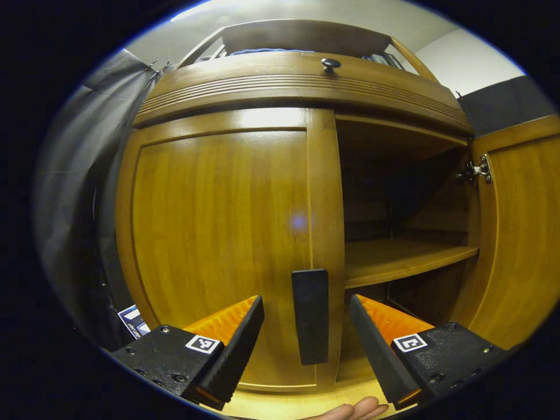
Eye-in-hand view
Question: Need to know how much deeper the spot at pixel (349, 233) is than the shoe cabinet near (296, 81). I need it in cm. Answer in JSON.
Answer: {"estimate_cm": 33.1}

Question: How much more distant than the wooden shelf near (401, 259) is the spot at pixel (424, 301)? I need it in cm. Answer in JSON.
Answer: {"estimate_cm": 7.9}

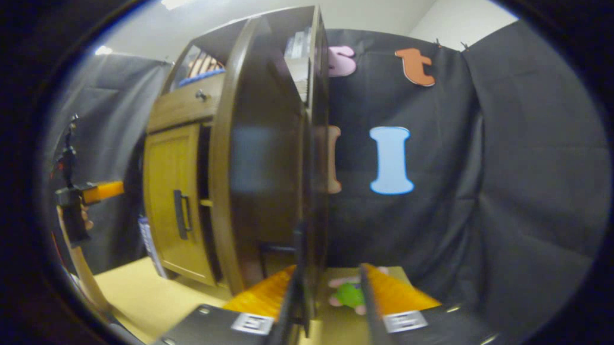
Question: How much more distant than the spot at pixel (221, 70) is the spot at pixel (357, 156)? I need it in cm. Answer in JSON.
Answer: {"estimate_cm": 27.5}

